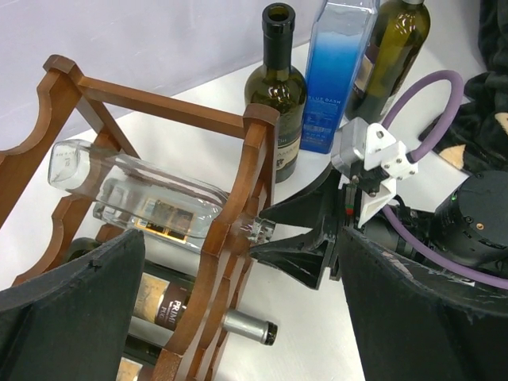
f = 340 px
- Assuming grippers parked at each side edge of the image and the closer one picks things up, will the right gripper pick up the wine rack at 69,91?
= no
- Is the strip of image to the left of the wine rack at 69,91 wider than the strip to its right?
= no
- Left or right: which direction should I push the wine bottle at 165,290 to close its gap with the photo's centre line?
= right
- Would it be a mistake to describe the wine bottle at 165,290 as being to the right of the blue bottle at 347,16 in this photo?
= yes
